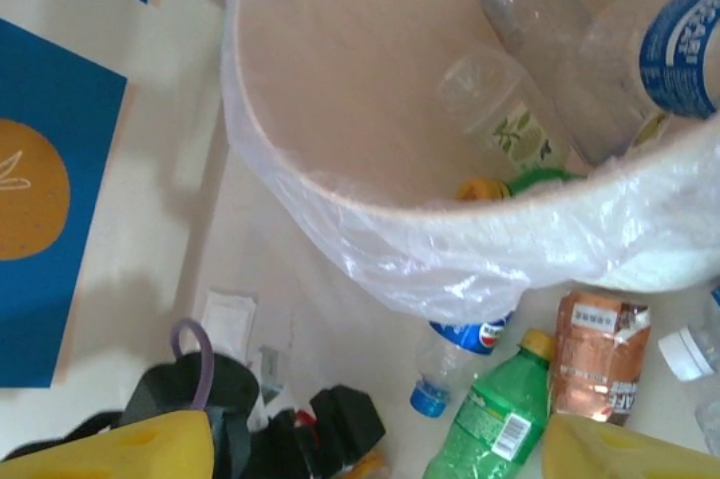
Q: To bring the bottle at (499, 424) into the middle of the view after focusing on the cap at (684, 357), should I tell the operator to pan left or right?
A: left
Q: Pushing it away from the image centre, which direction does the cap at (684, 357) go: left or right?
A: right
